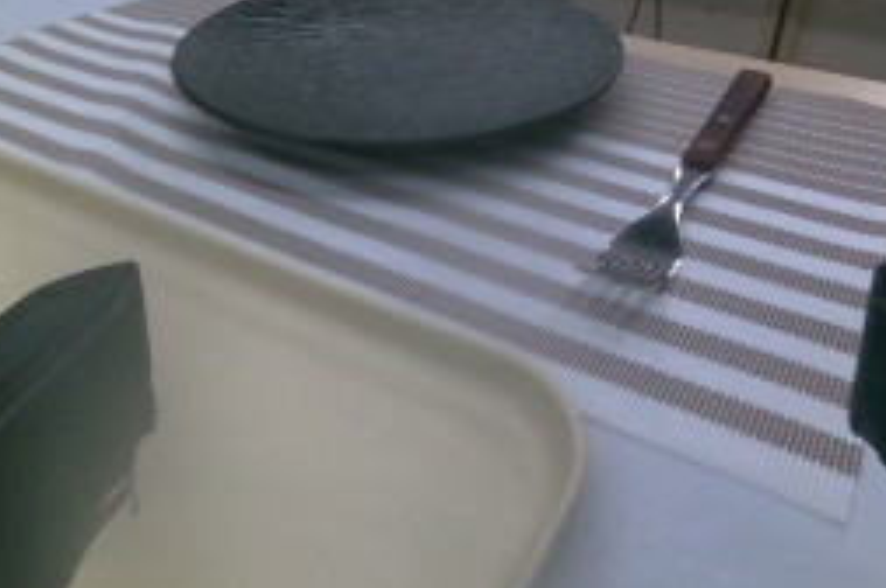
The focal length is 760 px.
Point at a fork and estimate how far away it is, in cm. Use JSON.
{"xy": [639, 260], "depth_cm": 25.0}
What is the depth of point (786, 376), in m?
0.206
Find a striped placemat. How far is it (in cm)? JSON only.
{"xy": [705, 365], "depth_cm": 21.0}
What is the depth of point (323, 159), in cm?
31.1
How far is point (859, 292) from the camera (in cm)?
23.6
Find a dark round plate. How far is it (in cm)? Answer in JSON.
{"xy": [358, 57], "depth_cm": 37.7}
